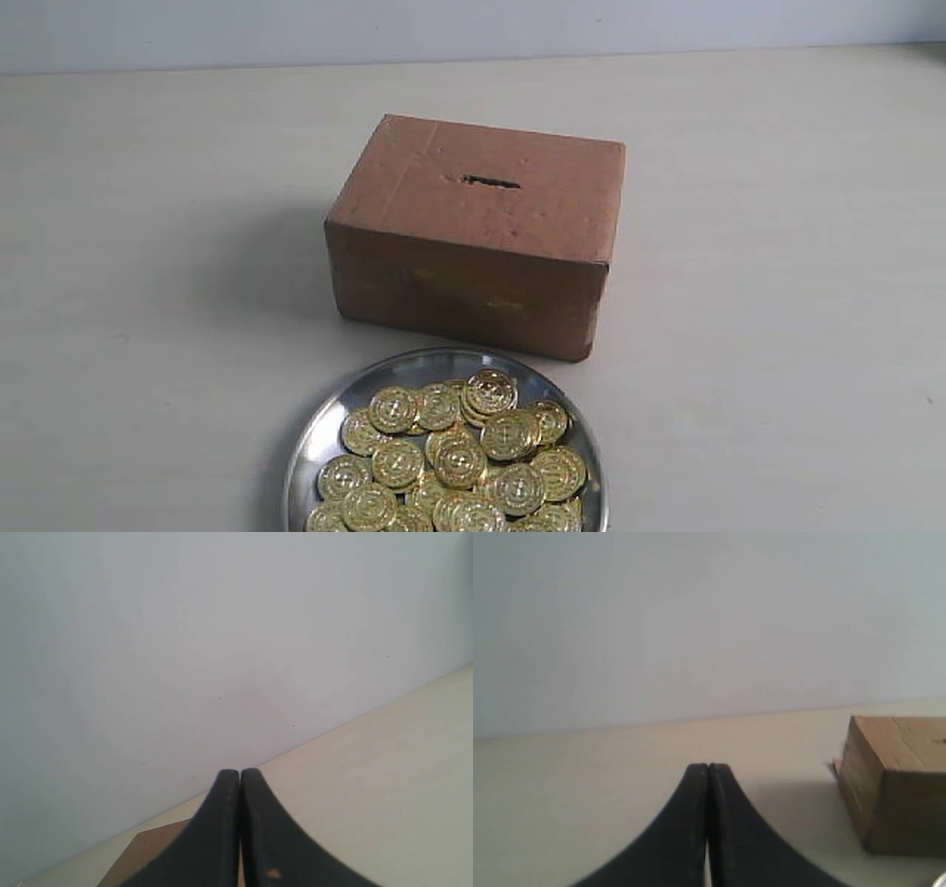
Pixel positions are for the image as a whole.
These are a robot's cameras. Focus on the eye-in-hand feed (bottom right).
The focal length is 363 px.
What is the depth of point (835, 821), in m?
0.438
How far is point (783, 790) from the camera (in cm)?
49.9
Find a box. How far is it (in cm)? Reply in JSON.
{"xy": [898, 784], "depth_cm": 34.9}
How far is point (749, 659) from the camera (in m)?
0.697
